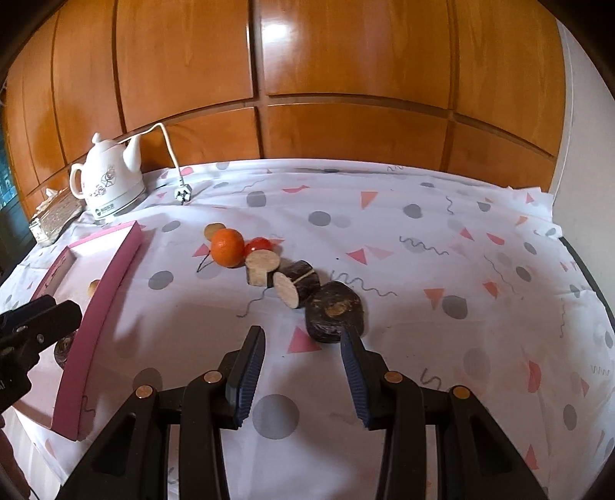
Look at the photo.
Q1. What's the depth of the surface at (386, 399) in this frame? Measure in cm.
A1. 6.8 centimeters.

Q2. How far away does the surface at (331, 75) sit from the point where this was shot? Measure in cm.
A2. 32.7 centimeters.

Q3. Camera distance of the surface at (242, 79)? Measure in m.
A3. 0.343 meters.

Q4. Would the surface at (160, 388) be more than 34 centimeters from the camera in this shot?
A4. Nope.

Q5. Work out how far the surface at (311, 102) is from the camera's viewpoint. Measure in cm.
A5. 37.2 centimeters.

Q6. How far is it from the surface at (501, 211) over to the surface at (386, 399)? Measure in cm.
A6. 40.9 centimeters.

